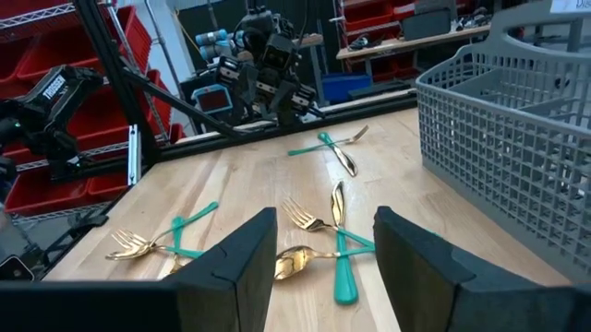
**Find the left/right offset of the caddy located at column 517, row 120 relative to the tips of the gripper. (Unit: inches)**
7.0 in to the right

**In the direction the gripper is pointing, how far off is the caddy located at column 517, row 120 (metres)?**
0.157 m

